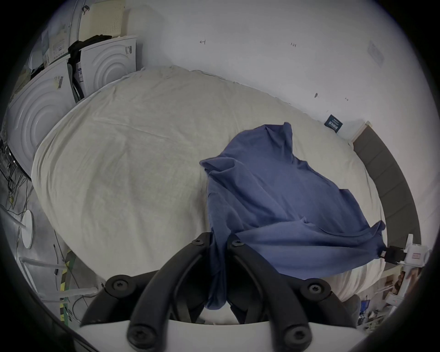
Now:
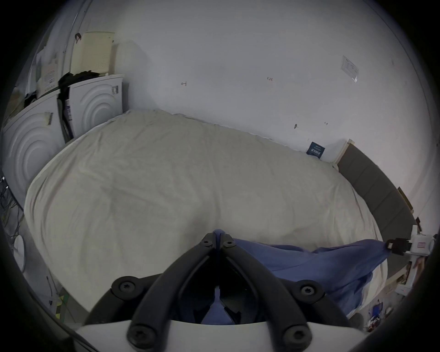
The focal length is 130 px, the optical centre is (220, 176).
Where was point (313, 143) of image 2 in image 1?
[331, 116]
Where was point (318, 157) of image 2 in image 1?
[335, 131]
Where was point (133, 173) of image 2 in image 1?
[152, 115]
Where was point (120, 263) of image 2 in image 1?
[131, 199]
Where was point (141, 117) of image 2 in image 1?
[157, 72]
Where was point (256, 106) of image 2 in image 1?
[277, 69]
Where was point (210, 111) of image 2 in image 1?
[230, 70]
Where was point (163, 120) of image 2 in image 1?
[181, 75]
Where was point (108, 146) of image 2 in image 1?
[124, 96]
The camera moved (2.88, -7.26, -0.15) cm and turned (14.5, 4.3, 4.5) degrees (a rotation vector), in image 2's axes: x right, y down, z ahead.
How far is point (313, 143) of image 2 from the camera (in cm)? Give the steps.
Same point in image 1: (331, 116)
Lens distortion: too large to triangulate
Estimated depth ≈ 96.6 cm
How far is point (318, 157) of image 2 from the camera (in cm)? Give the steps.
Same point in image 1: (335, 131)
Lens distortion: too large to triangulate
Estimated depth ≈ 102.6 cm
